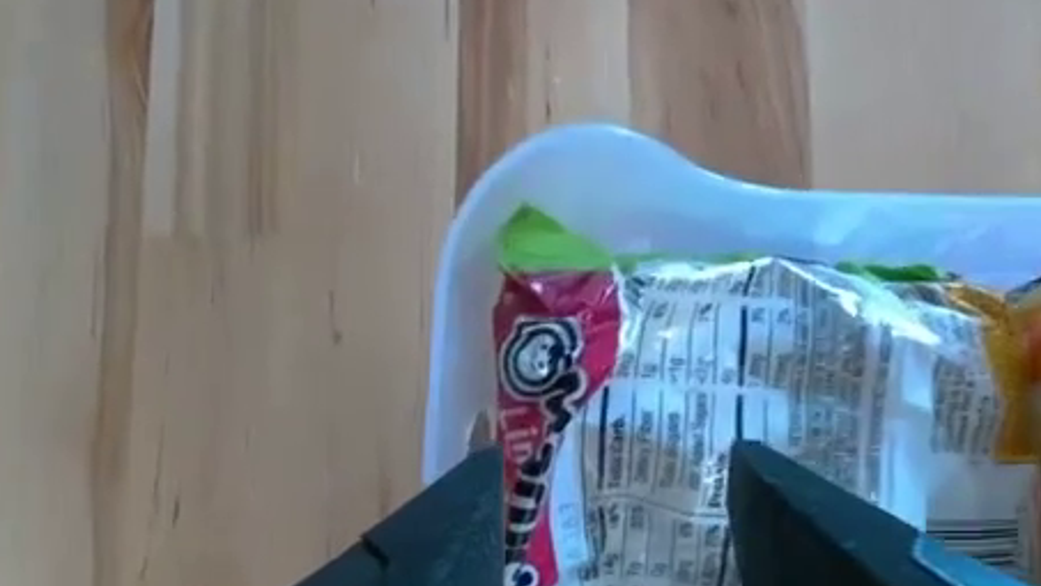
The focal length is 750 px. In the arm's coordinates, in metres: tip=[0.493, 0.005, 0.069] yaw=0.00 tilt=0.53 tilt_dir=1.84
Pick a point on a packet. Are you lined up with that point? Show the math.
Packet: at (669, 357)
Going straight down, the gripper lands at: (633, 468)
Error right in the image: about 0.006 m
Error up in the image: about 0.019 m
Image right, in the arm's axes = (cos(yaw), sin(yaw)) = (cos(0.00), sin(0.00)) = (1.000, 0.000)
Image up, in the arm's axes = (-sin(yaw), cos(yaw)) = (0.000, 1.000)
Move = error right * image right + error up * image up = 0.006 * (1.000, 0.000) + 0.019 * (0.000, 1.000) = (0.006, 0.019) m
Goal = tip + move = (0.493, 0.005) + (0.006, 0.019) = (0.499, 0.024) m
Distance to move = sqrt(0.006^2 + 0.019^2) = 0.01992 m
Lined up (within 0.02 m)? 0.01992 < 0.02, so yes
